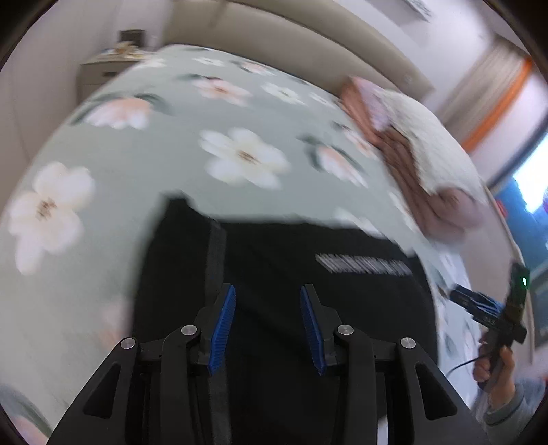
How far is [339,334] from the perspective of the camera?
74 millimetres

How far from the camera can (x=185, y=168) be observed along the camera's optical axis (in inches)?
13.00

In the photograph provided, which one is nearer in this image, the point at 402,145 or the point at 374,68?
the point at 402,145

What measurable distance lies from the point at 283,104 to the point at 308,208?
0.488 meters

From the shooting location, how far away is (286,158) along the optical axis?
18.79 inches

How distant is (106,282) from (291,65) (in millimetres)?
1350

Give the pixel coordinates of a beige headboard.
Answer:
[291,30]

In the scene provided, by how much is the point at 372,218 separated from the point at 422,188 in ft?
1.338

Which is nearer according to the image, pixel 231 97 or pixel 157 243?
pixel 157 243

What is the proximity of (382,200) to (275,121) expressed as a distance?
1.370ft

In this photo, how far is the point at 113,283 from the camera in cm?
19.9

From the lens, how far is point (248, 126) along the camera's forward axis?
0.482 metres

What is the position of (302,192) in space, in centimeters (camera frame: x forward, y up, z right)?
(43.9, 8.6, 7.1)

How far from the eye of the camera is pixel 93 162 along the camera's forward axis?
9.85 inches

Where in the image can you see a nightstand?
(102, 68)

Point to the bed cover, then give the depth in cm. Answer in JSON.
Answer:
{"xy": [136, 164], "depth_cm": 29.0}

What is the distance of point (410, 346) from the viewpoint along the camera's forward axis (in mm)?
61

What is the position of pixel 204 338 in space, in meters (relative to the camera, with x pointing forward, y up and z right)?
(0.072, -0.040, -0.025)

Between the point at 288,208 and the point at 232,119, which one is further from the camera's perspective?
the point at 232,119

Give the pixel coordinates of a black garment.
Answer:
[291, 259]

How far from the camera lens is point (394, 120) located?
82.0cm
